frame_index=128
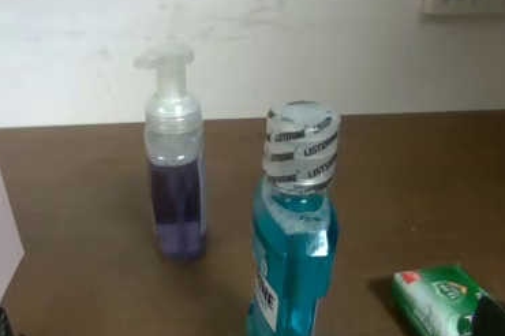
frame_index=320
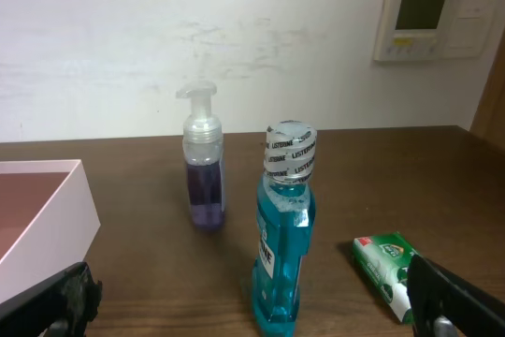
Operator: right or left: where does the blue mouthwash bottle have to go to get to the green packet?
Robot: right
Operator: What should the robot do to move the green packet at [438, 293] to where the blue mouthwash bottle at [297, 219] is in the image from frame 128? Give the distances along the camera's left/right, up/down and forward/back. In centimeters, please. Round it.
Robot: left by 11cm, then up by 6cm, then back by 10cm
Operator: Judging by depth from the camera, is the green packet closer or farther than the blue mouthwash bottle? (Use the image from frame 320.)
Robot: farther
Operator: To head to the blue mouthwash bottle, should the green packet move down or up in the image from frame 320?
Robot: up
